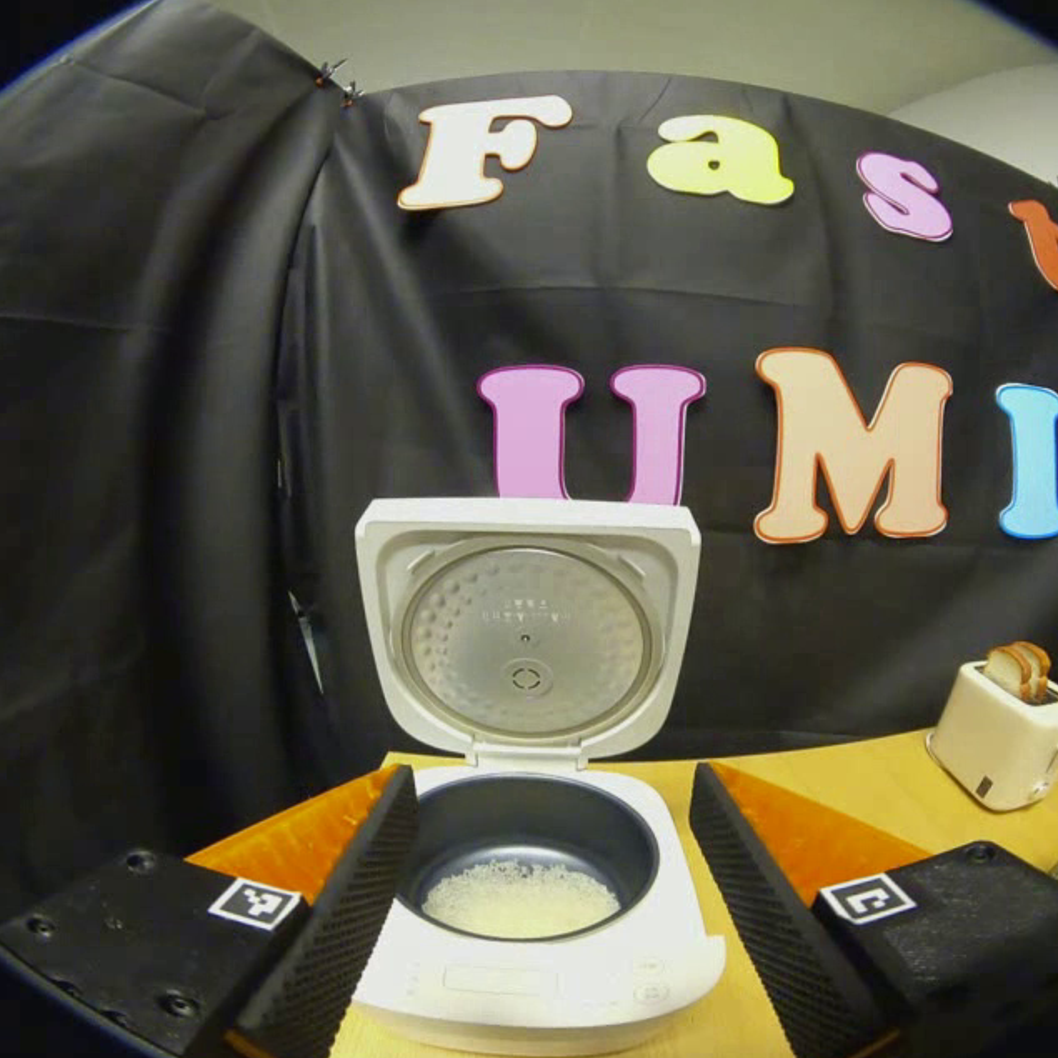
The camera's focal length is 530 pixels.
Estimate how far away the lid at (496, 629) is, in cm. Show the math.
Real span ≈ 22.0 cm
Edges: (368, 625), (685, 637)
Span in the image = √((685 - 368)² + (637 - 625)²) = 317 px
Depth = focal length × real span / span in the image = 530 × 22.0 / 317 = 36.8 cm
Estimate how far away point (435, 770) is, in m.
0.400
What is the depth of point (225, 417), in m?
0.546
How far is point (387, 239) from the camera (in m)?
0.646
